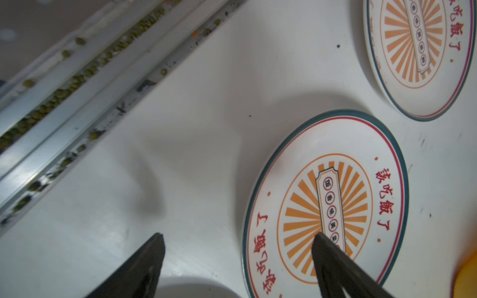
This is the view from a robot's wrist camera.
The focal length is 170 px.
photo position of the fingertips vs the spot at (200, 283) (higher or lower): higher
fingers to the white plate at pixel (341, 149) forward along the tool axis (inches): 3
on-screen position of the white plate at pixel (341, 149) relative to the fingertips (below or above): above
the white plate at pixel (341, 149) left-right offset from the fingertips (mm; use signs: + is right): 95
